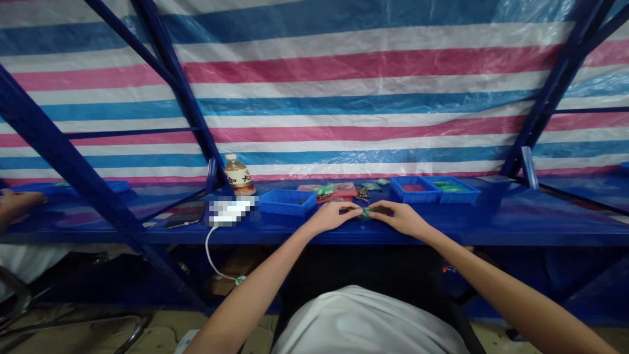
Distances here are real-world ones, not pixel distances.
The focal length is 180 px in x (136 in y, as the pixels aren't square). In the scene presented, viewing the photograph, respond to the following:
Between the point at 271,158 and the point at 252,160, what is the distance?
0.08m

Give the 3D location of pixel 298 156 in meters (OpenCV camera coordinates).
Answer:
(-0.066, -0.117, 0.790)

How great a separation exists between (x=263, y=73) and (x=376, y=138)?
486 millimetres

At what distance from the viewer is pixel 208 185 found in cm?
73.3

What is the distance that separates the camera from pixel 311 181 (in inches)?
30.68

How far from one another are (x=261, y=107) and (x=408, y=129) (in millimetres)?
552

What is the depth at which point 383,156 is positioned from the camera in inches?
28.55

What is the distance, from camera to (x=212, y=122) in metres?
0.71

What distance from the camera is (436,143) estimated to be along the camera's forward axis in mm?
652

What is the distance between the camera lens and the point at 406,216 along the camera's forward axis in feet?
1.12

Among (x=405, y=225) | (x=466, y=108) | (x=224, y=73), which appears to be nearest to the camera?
(x=405, y=225)

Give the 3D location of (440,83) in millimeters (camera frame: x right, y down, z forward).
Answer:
(386, -376, 534)

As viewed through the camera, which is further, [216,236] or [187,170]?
[187,170]

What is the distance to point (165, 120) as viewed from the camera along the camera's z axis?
74.1 cm

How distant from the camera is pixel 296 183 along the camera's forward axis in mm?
819

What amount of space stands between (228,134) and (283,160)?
237mm

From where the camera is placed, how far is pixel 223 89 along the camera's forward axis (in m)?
0.65

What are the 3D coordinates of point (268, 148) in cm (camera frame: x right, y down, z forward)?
(-18.7, -15.5, 75.9)

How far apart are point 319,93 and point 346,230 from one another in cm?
58.6

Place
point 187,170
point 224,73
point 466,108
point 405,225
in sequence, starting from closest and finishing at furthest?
point 405,225 → point 466,108 → point 224,73 → point 187,170

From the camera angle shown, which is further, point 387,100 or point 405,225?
point 387,100

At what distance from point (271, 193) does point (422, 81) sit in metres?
0.64

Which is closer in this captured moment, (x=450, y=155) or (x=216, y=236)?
(x=450, y=155)
